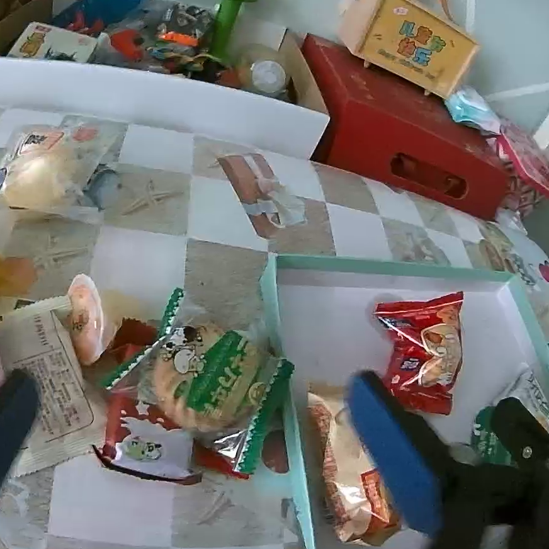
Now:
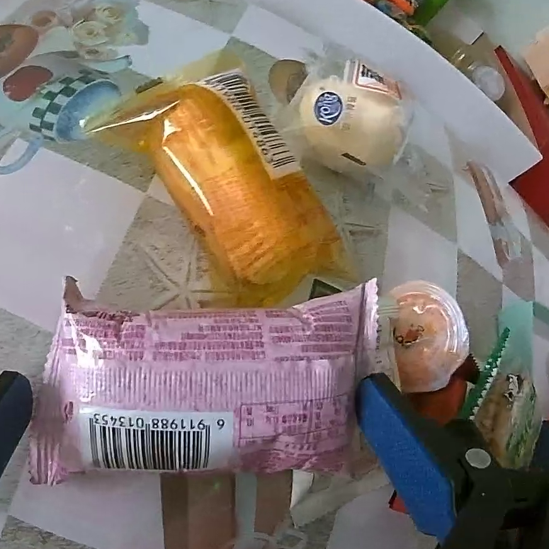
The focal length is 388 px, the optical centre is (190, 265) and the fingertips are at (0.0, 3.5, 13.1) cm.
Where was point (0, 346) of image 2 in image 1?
out of view
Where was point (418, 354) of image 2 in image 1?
[84, 332]
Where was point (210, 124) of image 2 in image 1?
out of view
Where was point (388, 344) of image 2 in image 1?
[55, 330]
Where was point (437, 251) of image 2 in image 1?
[158, 248]
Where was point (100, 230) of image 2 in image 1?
out of view
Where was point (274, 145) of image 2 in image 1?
out of view
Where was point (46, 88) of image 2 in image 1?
out of view
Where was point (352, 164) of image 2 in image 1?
[24, 211]
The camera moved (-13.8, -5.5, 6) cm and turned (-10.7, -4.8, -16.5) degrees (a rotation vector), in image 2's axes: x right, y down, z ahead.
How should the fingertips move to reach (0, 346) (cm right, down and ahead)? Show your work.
Same point in image 1: out of view, so can't triangulate
Depth ≈ 12.0 cm
Right of the camera ≈ -6.5 cm
Down from the camera ≈ 2.8 cm
Offset = (right, down, depth) - fingertips = (-6.5, 2.8, 12.0) - (0.0, 3.5, 13.1) = (-6.5, -0.7, -1.1) cm
If I closed now, would that point be between the fingertips? no
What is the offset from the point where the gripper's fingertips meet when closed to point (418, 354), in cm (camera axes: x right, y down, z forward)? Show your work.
Same point in image 1: (84, 332)
Lens distortion: too large to triangulate
Depth ≈ 14.2 cm
Right of the camera ≈ 9.7 cm
Down from the camera ≈ 3.8 cm
Offset = (right, down, depth) - fingertips = (9.7, 3.8, 14.2) - (0.0, 3.5, 13.1) = (9.7, 0.3, 1.1) cm
If I closed now, would that point be between the fingertips? no
